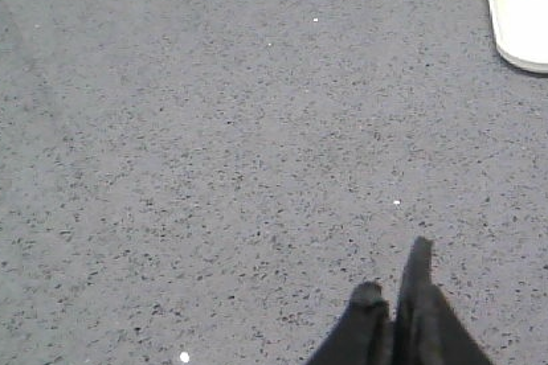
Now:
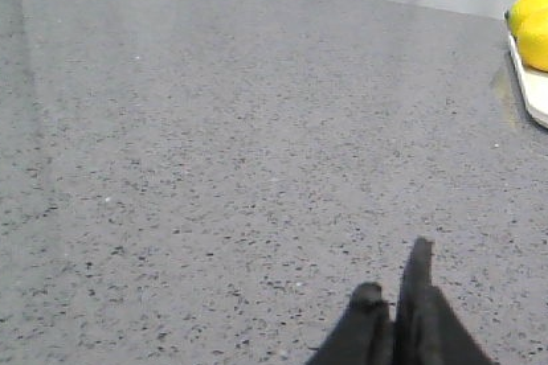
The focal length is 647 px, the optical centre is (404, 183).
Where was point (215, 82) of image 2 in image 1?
[198, 77]
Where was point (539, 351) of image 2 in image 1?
[510, 342]
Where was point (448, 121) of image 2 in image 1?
[422, 78]
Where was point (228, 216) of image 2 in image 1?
[239, 249]
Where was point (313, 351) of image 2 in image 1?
out of view
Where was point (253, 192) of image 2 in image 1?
[256, 215]
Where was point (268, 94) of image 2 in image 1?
[250, 82]
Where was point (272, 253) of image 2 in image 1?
[282, 284]
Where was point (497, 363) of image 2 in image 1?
hidden
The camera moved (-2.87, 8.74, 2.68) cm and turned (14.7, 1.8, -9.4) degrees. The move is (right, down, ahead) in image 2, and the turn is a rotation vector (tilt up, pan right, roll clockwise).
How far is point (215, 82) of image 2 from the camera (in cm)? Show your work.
Match in image 1: (198, 77)
Lens distortion: small
Corrected for the turn = (198, 77) rotated by (-14.7, -1.8, 9.4) degrees = (185, 209)
Shift in y = 209 - 82 = 127 px
Pixels from centre = 209 - 183 = 26 px
Depth = (focal length * move down - pixels from centre * move ahead) / shift = (647 * 8.74 - 26 * 2.68) / 127 = (5654.78 - 69.68) / 127 = 5585.1 / 127 = 44.0 cm
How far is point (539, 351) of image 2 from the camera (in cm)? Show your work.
Match in image 1: (510, 342)
Lens distortion: small
Corrected for the turn = (510, 342) rotated by (-14.7, -1.8, 9.4) degrees = (455, 548)
Shift in y = 548 - 351 = 197 px
Pixels from centre = 548 - 183 = 365 px
Depth = (focal length * move down - pixels from centre * move ahead) / shift = (647 * 8.74 - 365 * 2.68) / 197 = (5654.78 - 978.2) / 197 = 4676.58 / 197 = 23.7 cm
